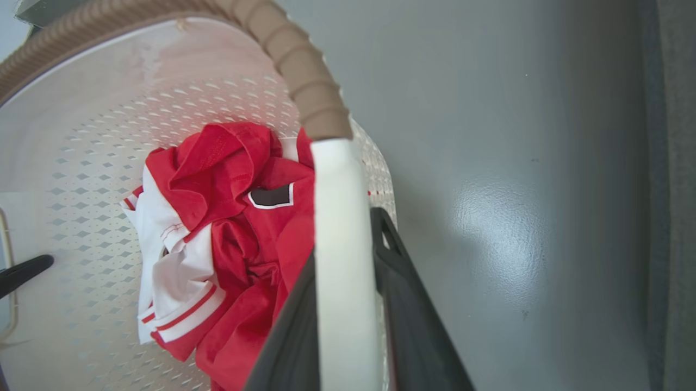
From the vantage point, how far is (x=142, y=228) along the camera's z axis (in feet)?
0.682

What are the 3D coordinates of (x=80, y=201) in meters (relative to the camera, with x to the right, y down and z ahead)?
(-0.202, 0.005, 0.192)

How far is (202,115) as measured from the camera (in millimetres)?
187

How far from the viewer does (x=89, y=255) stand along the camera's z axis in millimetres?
200

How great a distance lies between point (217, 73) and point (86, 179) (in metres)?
0.142

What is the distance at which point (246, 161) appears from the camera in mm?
188

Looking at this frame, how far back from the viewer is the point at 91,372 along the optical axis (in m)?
0.183

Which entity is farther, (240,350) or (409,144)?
(409,144)

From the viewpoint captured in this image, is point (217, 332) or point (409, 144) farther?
point (409, 144)

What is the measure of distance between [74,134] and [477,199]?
282 mm

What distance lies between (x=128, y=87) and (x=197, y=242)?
4.17 inches

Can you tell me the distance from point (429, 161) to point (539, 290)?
120mm

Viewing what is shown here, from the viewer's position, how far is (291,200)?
0.176 meters

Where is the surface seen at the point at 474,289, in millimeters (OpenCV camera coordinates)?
(94, 71, 198)

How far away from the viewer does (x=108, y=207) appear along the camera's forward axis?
20.8cm

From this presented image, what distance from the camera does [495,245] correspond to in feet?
0.632

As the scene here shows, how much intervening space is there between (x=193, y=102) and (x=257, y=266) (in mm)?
120

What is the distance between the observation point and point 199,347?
0.169 metres

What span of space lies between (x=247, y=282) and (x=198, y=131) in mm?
119

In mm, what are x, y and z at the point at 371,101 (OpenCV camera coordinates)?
(20, -78, 223)
